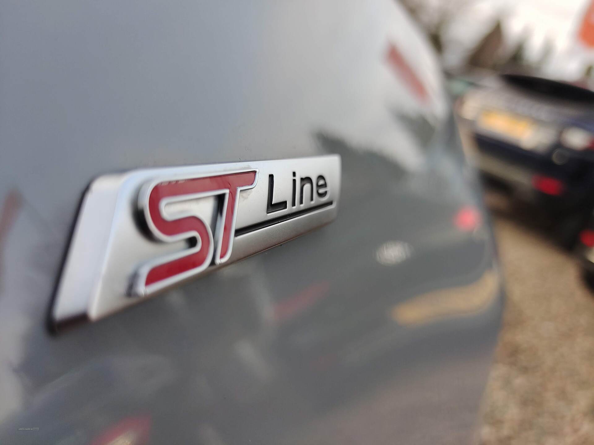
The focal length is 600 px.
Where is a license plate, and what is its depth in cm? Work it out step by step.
Position in the image: (507, 125)
Edge pixels: (479, 118), (533, 131)
Apparent size = √((533 - 479)² + (131 - 118)²) = 56 px
Physical size ≈ 42.0 cm
Depth = focal length · physical size / apparent size = 600 · 42.0 / 56 = 450.0 cm
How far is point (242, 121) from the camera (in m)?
0.977
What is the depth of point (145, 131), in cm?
87.0
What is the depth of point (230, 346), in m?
0.955
